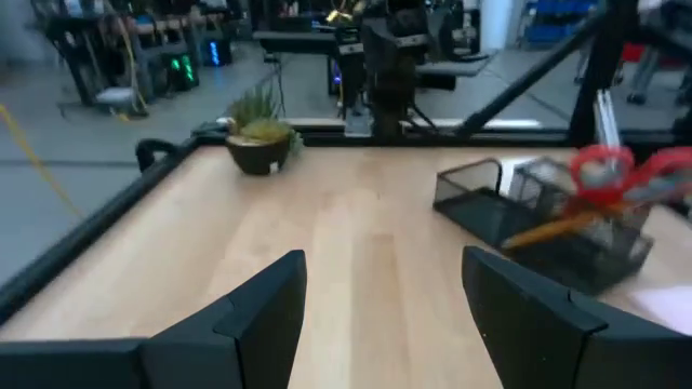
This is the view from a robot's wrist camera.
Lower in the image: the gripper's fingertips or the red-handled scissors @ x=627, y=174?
the gripper's fingertips
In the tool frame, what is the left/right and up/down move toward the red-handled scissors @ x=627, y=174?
right 21.8 cm, down 2.4 cm
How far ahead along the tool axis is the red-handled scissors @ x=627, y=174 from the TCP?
17.8 cm
